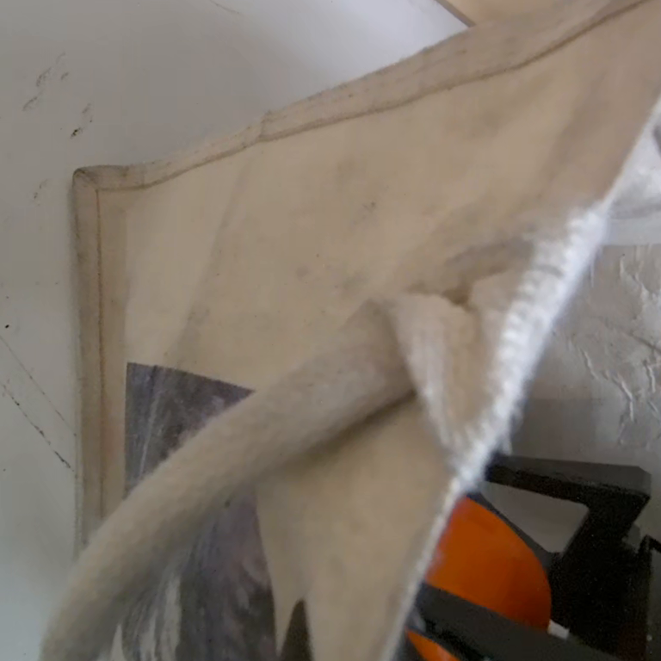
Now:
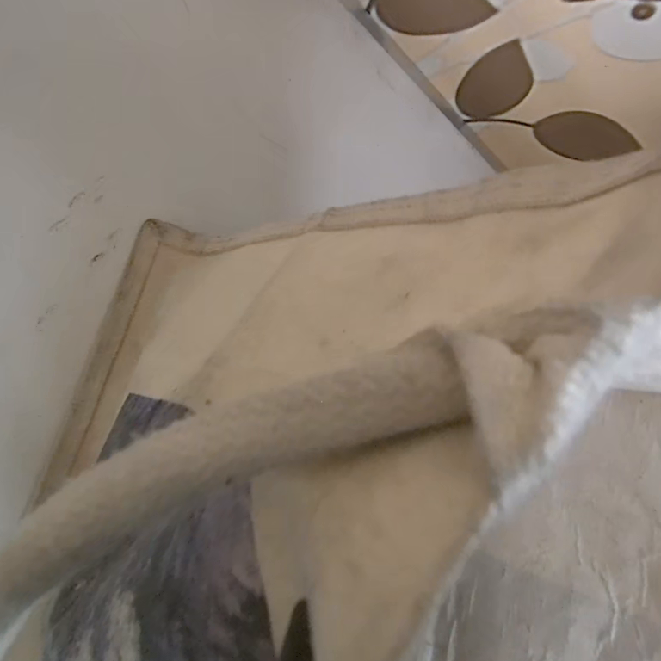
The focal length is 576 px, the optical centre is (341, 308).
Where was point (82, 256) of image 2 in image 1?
[61, 132]
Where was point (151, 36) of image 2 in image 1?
out of view
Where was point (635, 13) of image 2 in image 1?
out of view
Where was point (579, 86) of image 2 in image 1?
out of view
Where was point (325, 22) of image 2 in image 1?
out of view
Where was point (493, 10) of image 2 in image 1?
out of view
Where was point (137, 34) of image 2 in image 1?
out of view
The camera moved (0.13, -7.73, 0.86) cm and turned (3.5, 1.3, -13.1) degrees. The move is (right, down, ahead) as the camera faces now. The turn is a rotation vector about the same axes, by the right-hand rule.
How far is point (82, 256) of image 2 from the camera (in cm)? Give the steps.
Same point in image 1: (61, 132)
Lens distortion: small, but non-square pixels can throw off triangulation
Estimated depth ~ 30.7 cm
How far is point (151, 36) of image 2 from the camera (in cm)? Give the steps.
Same point in image 1: out of view, so can't triangulate
Estimated depth ~ 34.7 cm
